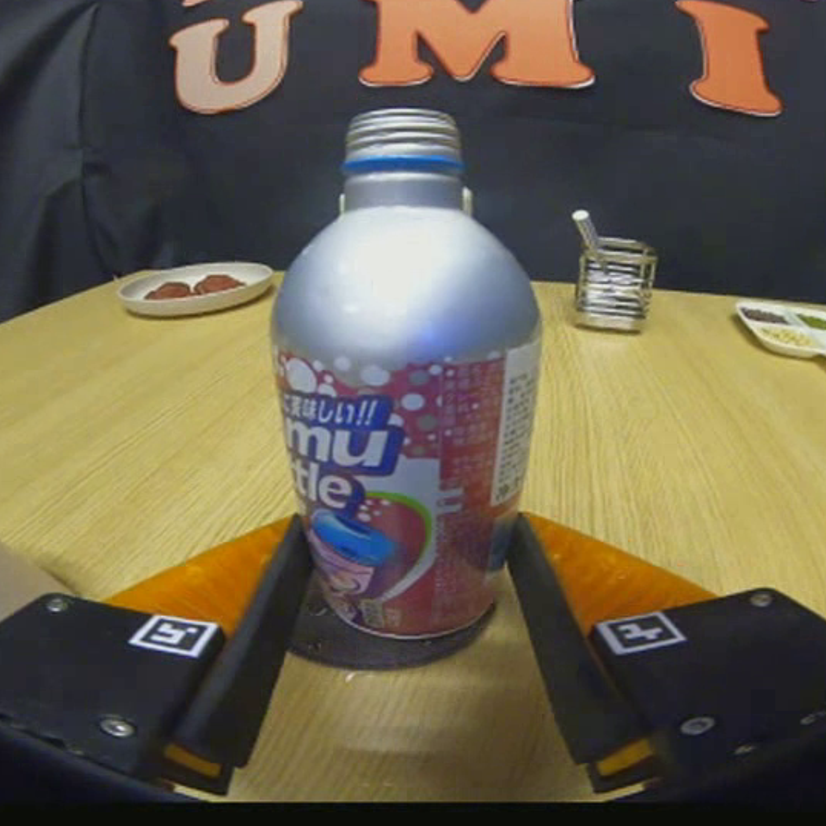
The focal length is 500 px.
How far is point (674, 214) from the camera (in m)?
0.656
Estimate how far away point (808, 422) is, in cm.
27.3
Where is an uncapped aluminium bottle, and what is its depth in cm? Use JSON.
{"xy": [406, 395], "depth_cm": 10.0}
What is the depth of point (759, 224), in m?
0.609
